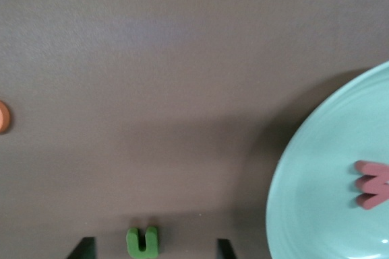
State whether the green plate at [322, 234] appears left or right of the gripper. Return JSON.
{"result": "right"}
Would the hand remain short of the green plate at [322, 234] following a 1.3 centimeters forward move along its axis? Return JSON.
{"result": true}
